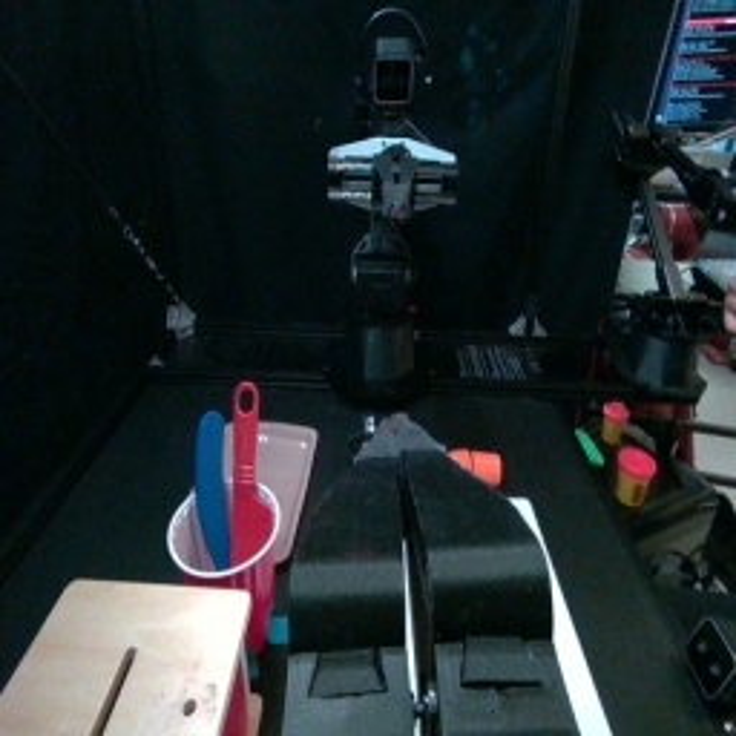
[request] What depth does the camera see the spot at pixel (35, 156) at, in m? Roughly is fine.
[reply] 0.59
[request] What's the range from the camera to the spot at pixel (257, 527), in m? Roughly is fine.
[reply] 0.45
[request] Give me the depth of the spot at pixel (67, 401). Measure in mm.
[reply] 657
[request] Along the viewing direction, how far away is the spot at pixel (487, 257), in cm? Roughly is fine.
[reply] 91
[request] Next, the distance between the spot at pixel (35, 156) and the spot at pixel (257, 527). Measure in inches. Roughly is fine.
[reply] 19
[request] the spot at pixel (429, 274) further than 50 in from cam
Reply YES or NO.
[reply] NO
